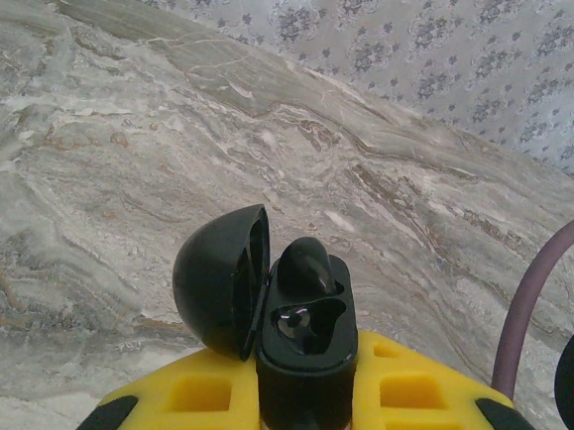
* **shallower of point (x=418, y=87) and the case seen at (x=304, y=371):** The case seen at (x=304, y=371).
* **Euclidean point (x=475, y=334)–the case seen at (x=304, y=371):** 34 cm.
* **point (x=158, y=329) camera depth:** 24 cm.
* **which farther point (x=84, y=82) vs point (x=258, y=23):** Point (x=258, y=23).
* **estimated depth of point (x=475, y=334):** 35 cm.
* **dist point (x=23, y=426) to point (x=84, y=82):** 26 cm.
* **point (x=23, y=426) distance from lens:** 19 cm.
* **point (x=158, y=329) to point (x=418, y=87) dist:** 52 cm.
